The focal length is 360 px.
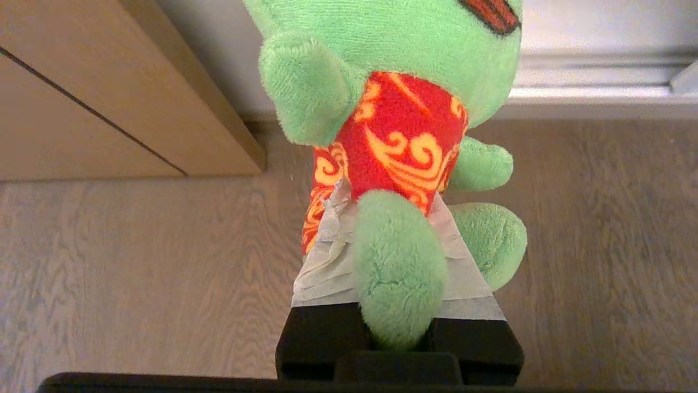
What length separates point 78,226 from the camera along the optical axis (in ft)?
2.35

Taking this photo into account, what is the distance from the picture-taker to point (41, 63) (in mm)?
359

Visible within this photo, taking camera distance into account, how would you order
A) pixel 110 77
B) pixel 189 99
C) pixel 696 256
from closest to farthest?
pixel 110 77 < pixel 189 99 < pixel 696 256

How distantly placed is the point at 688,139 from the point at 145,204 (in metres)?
1.11

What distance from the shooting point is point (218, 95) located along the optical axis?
0.49m

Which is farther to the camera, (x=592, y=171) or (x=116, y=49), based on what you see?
(x=592, y=171)

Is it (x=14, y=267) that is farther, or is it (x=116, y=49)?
(x=14, y=267)

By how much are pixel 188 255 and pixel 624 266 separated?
2.703ft

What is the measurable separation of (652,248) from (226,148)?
0.79m

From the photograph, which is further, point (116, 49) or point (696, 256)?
point (696, 256)

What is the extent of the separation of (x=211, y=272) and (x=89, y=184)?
13.25 inches

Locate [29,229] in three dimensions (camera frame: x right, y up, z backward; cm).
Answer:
(-66.3, -5.7, -72.2)

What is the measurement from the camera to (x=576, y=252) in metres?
0.66

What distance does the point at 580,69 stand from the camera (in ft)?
2.21

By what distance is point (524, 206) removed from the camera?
2.242ft

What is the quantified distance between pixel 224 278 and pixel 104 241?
0.27 m

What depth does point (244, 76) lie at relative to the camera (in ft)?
1.91

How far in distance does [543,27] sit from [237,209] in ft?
2.34

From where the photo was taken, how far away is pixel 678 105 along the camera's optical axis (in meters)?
0.68

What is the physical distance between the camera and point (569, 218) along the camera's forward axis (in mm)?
673

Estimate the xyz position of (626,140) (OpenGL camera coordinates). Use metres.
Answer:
(0.563, 0.126, -0.709)

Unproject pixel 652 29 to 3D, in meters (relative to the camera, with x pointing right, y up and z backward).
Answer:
(0.593, 0.337, -0.685)

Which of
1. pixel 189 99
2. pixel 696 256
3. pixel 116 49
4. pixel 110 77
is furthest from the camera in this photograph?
pixel 696 256
